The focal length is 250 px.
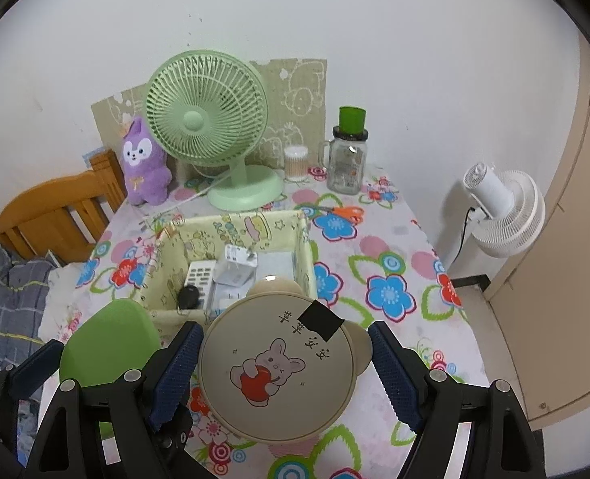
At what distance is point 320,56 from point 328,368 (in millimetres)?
583

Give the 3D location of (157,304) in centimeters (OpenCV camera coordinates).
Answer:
(-16.5, 7.6, 25.6)

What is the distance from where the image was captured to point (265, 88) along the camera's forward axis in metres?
0.314

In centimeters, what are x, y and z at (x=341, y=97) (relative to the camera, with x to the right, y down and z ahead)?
(11.3, -34.1, 51.6)

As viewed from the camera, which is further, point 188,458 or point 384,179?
point 384,179

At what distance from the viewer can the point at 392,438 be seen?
0.199 meters

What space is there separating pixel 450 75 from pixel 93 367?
0.819 m

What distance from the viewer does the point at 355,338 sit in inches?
4.19

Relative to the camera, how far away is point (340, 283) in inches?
14.34

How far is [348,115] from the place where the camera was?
1.388 ft

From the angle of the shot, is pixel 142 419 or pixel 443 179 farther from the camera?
pixel 443 179

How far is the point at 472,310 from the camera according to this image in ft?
3.559

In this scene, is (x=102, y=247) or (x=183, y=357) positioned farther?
(x=102, y=247)

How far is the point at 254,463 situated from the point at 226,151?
1.442ft

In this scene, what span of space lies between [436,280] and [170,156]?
2.181 feet

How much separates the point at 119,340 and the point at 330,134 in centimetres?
60.7

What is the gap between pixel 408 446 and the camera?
18.9 centimetres

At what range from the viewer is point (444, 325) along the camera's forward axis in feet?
0.992

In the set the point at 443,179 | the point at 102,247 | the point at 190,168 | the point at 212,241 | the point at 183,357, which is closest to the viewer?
the point at 183,357

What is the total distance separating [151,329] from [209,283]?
234 millimetres

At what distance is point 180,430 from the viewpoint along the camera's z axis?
6.8cm

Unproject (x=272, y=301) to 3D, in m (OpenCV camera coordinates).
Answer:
(-0.011, 0.029, 0.115)

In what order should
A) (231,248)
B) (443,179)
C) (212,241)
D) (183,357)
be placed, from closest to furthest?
(183,357)
(231,248)
(212,241)
(443,179)
